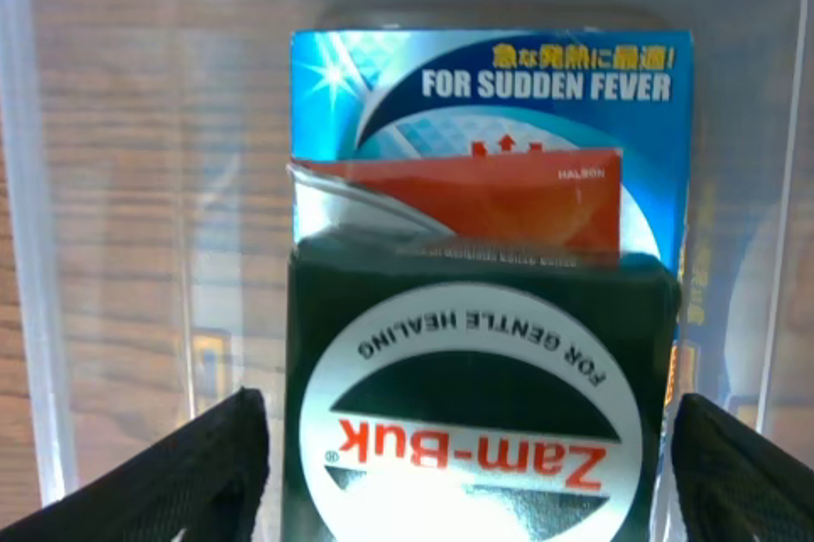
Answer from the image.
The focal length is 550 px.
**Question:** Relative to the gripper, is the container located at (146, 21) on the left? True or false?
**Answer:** true

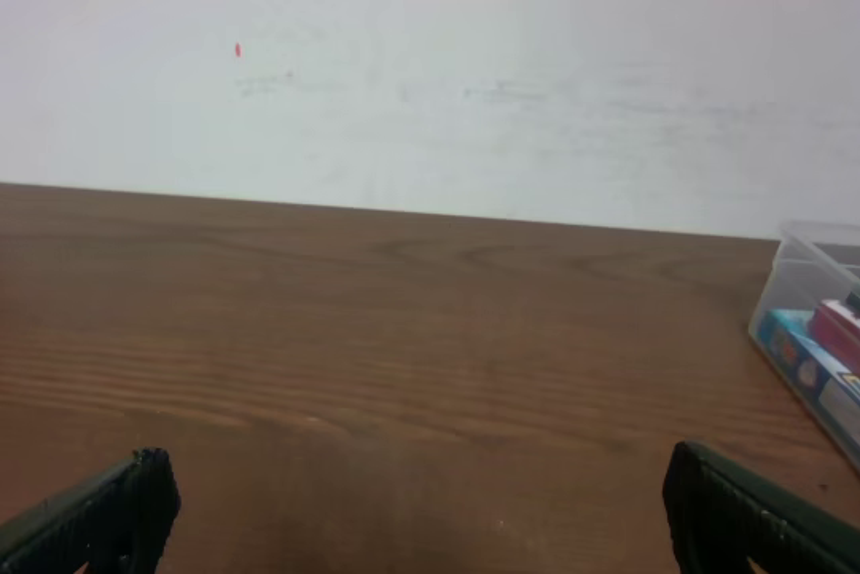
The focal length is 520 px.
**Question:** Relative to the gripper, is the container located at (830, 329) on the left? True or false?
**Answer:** false

